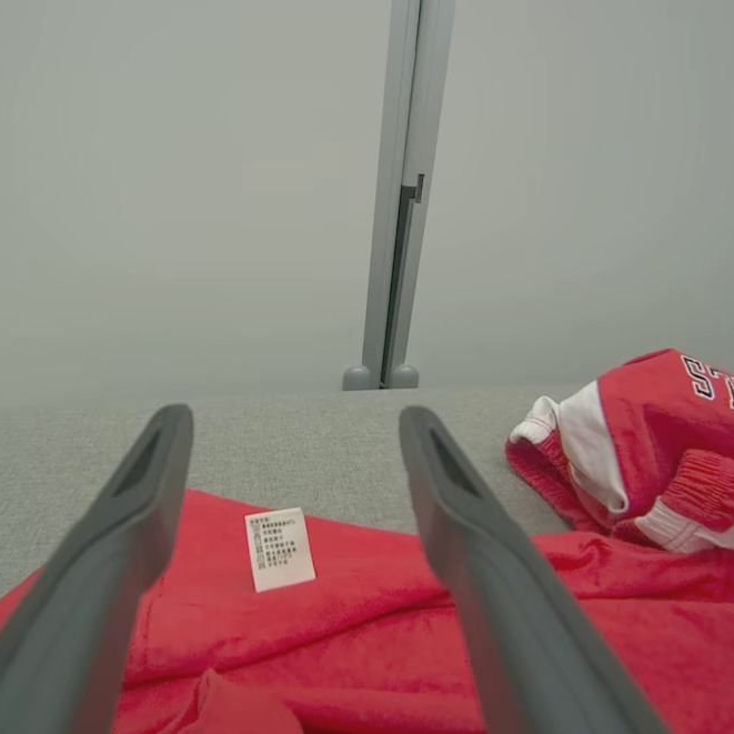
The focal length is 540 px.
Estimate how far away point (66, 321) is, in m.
0.699
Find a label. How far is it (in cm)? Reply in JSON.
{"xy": [280, 550], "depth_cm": 23.1}
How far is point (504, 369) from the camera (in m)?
0.795
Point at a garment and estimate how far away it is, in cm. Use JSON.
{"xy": [657, 654], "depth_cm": 19.0}
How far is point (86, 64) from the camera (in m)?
0.568
